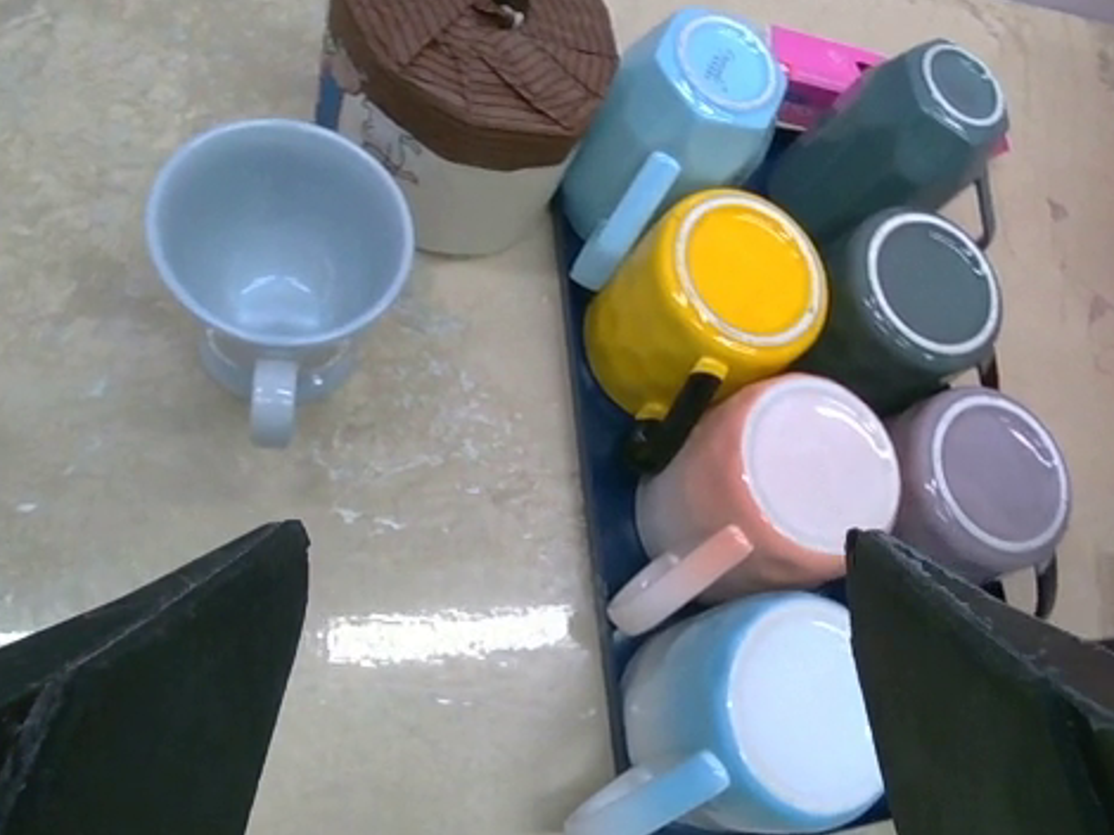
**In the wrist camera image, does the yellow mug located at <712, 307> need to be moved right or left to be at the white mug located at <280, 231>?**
left

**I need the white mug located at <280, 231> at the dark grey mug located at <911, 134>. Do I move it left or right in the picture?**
right

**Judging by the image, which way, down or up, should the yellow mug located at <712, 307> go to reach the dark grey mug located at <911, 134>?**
up

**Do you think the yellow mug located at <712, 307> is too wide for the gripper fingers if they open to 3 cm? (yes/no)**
Yes.

